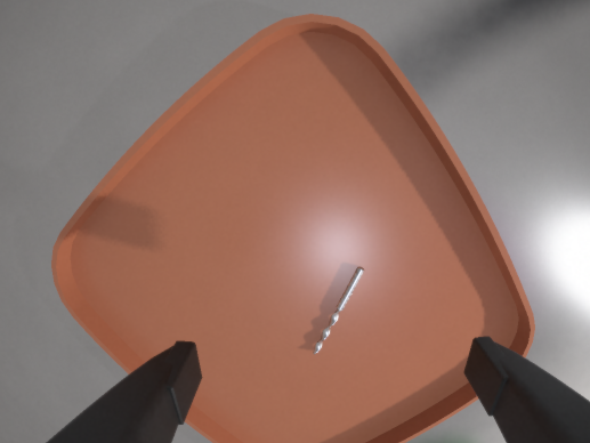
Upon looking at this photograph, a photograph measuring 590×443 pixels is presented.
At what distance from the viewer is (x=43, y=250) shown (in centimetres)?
15.2

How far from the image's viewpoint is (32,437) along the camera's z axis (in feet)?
0.67

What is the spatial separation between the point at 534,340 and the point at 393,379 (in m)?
0.10

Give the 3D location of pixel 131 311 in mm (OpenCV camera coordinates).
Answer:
(-85, 46, 156)

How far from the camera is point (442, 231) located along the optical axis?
14.3 centimetres

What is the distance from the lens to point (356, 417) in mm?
173

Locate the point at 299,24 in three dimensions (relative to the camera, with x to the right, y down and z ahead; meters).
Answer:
(0.001, -0.074, 0.111)

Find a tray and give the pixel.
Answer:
[283, 246]

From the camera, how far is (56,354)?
0.17 m

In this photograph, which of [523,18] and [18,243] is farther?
[18,243]

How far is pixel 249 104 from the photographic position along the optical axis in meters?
0.13

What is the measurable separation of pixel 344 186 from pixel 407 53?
0.07m

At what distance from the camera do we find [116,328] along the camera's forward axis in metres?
0.16

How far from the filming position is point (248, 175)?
0.14 meters

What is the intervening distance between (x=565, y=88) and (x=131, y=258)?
0.776 feet

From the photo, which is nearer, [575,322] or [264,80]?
[264,80]

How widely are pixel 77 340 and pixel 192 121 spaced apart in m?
0.15
